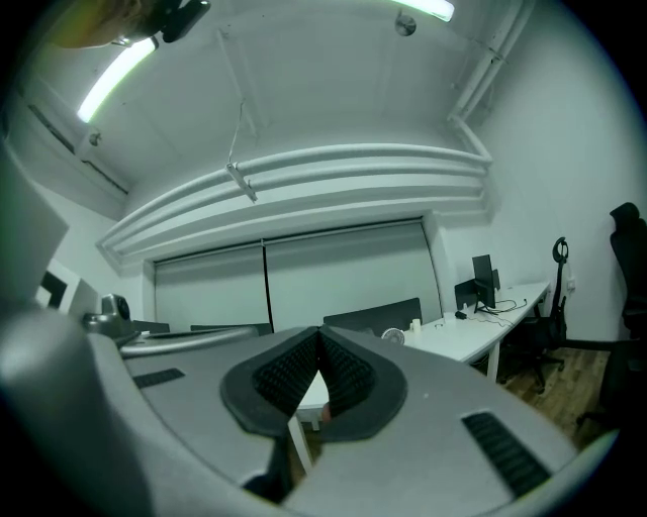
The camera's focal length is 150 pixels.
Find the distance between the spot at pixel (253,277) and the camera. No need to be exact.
~145cm.
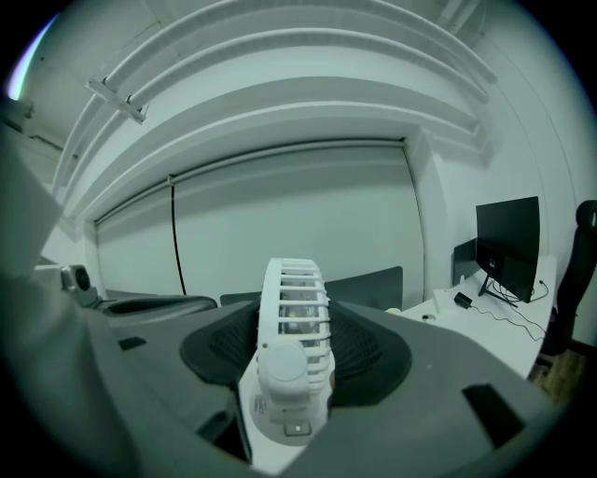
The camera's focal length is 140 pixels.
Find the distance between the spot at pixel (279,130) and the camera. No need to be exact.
~67cm.
